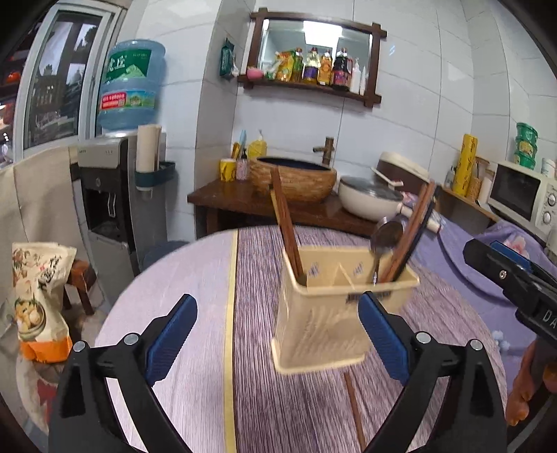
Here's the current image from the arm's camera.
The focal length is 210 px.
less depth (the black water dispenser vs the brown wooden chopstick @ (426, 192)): brown wooden chopstick
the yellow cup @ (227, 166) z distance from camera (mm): 1024
